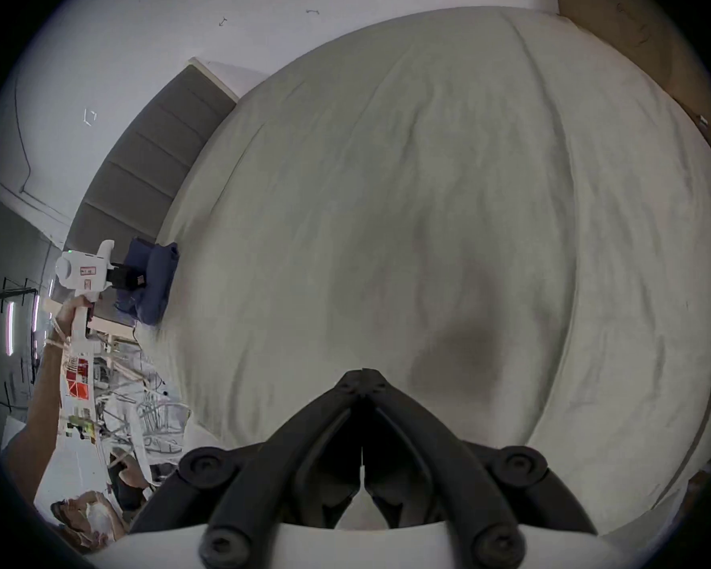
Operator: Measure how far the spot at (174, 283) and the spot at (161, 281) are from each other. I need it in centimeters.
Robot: Around 6.2 centimeters.
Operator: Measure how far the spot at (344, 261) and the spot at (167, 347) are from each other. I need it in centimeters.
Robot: Around 38.1 centimeters.
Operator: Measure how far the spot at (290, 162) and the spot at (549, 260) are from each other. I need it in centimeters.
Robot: Around 29.2 centimeters.
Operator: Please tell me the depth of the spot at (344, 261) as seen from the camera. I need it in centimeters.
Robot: The camera is 17.4 centimeters from the spot at (344, 261).
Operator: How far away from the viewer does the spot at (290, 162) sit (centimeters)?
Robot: Maybe 25.9 centimeters.
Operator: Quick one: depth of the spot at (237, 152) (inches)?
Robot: I'd say 15.3 inches.
